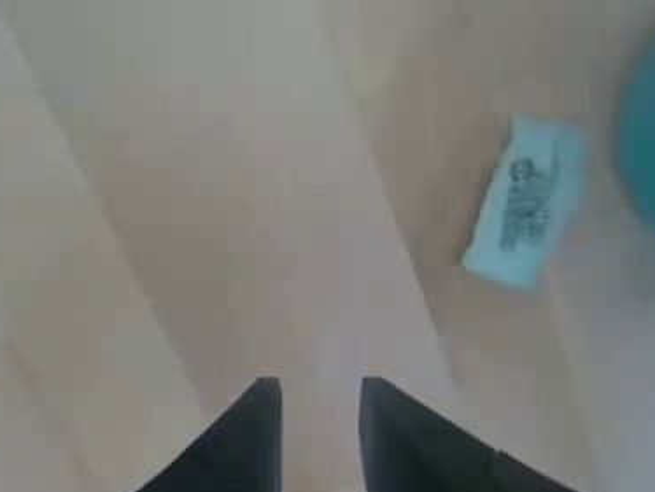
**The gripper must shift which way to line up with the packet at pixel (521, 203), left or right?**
right

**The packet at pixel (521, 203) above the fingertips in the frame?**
yes

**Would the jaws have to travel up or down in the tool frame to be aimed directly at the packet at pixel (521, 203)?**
up

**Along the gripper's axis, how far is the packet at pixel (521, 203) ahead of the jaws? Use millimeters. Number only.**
111

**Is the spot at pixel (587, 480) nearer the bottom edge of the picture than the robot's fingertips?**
yes

